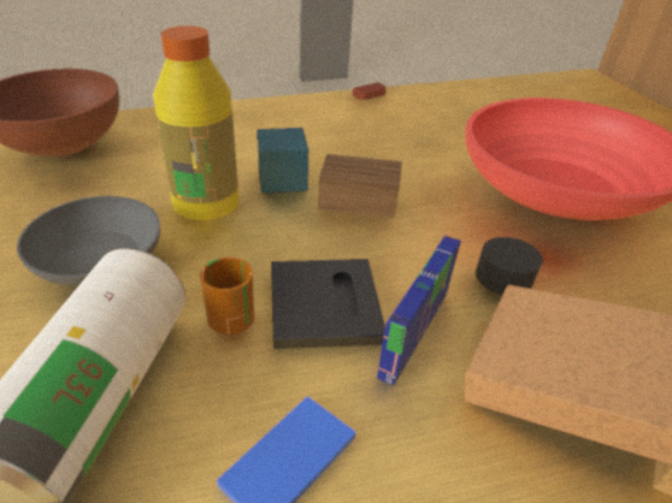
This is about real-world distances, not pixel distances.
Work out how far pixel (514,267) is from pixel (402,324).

11.6 cm

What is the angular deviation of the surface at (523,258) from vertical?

90 degrees

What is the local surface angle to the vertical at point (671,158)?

23 degrees

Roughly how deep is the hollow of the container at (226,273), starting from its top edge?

3.3 cm

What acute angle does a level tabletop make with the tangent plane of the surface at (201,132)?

90 degrees

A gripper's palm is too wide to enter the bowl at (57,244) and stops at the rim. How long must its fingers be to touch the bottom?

2.0 cm

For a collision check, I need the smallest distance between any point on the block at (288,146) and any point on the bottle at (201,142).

1.8 cm

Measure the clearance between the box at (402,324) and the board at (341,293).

0.5 cm

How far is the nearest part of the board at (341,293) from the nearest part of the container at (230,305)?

1.1 cm

